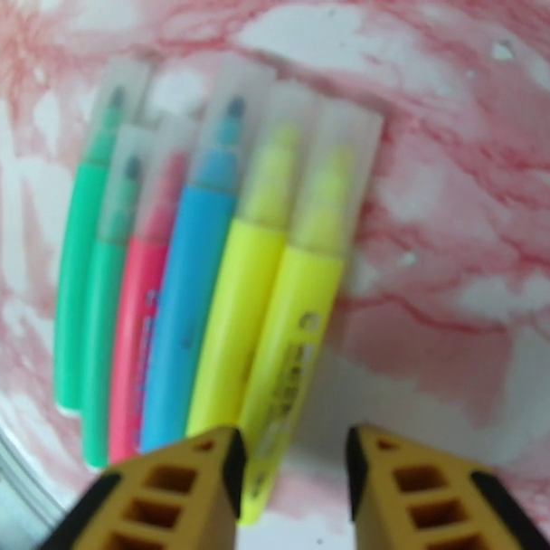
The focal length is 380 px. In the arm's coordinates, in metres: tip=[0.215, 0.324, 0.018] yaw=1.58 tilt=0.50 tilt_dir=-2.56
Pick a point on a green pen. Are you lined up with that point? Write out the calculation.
Green pen: pixel (123, 187)
Going straight down, the gripper lands at: (320, 426)
Gap right in the image ≈ -0.058 m
Gap up in the image ≈ 0.071 m
Image right, in the arm's axes = (cos(yaw), sin(yaw)) = (cos(1.58), sin(1.58)) = (-0.009, 1.000)
Image up, in the arm's axes = (-sin(yaw), cos(yaw)) = (-1.000, -0.009)
Move = gap right · image right + gap up · image up = -0.058 · (-0.009, 1.000) + 0.071 · (-1.000, -0.009) = (-0.070, -0.059) m
Goal = tip + move = (0.215, 0.324) + (-0.070, -0.059) = (0.145, 0.265) m
Length of the move = √((-0.070)² + (-0.059)²) = 0.092 m
Lined up (within 0.02 m)? 0.092 ≥ 0.02, so no
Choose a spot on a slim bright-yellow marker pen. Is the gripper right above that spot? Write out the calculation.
Slim bright-yellow marker pen: pixel (336, 173)
Going straight down, the gripper lands at: (320, 426)
Gap right in the image ≈ 0.007 m
Gap up in the image ≈ 0.070 m
Image right, in the arm's axes = (cos(yaw), sin(yaw)) = (cos(1.58), sin(1.58)) = (-0.009, 1.000)
Image up, in the arm's axes = (-sin(yaw), cos(yaw)) = (-1.000, -0.009)
Move = gap right · image right + gap up · image up = 0.007 · (-0.009, 1.000) + 0.070 · (-1.000, -0.009) = (-0.070, 0.006) m
Goal = tip + move = (0.215, 0.324) + (-0.070, 0.006) = (0.145, 0.330) m
Length of the move = √((-0.070)² + 0.006²) = 0.070 m
Lined up (within 0.02 m)? 0.070 ≥ 0.02, so no
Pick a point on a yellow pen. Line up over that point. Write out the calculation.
Yellow pen: pixel (256, 237)
Going straight down, the gripper lands at: (320, 426)
Gap right in the image ≈ -0.012 m
Gap up in the image ≈ 0.055 m
Image right, in the arm's axes = (cos(yaw), sin(yaw)) = (cos(1.58), sin(1.58)) = (-0.009, 1.000)
Image up, in the arm's axes = (-sin(yaw), cos(yaw)) = (-1.000, -0.009)
Move = gap right · image right + gap up · image up = -0.012 · (-0.009, 1.000) + 0.055 · (-1.000, -0.009) = (-0.055, -0.012) m
Goal = tip + move = (0.215, 0.324) + (-0.055, -0.012) = (0.160, 0.312) m
Length of the move = √((-0.055)² + (-0.012)²) = 0.056 m
Lined up to begin with (within 0.02 m)? 0.056 ≥ 0.02, so no
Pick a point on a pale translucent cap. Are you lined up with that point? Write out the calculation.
Pale translucent cap: pixel (176, 136)
Going straight down, the gripper lands at: (320, 426)
Gap right in the image ≈ -0.042 m
Gap up in the image ≈ 0.085 m
Image right, in the arm's axes = (cos(yaw), sin(yaw)) = (cos(1.58), sin(1.58)) = (-0.009, 1.000)
Image up, in the arm's axes = (-sin(yaw), cos(yaw)) = (-1.000, -0.009)
Move = gap right · image right + gap up · image up = -0.042 · (-0.009, 1.000) + 0.085 · (-1.000, -0.009) = (-0.085, -0.043) m
Goal = tip + move = (0.215, 0.324) + (-0.085, -0.043) = (0.130, 0.281) m
Length of the move = √((-0.085)² + (-0.043)²) = 0.095 m
Lined up (within 0.02 m)? 0.095 ≥ 0.02, so no
